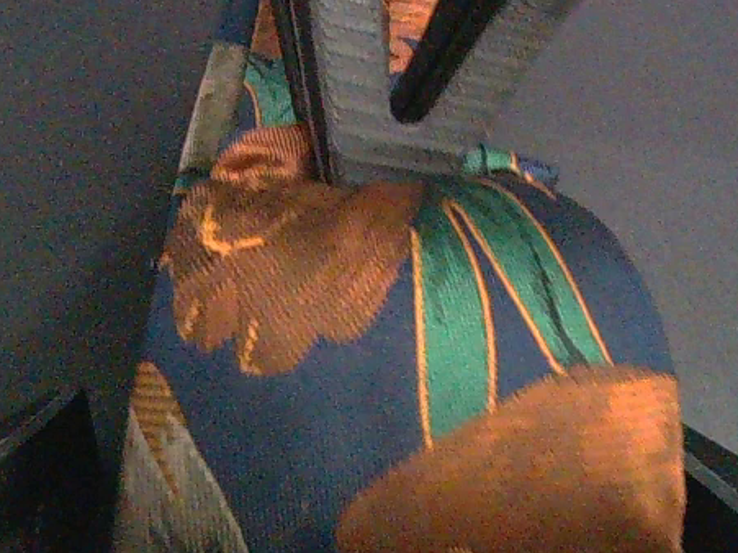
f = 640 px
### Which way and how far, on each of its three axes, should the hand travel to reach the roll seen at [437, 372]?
1.0 cm to the right, 2.7 cm up and 1.9 cm back

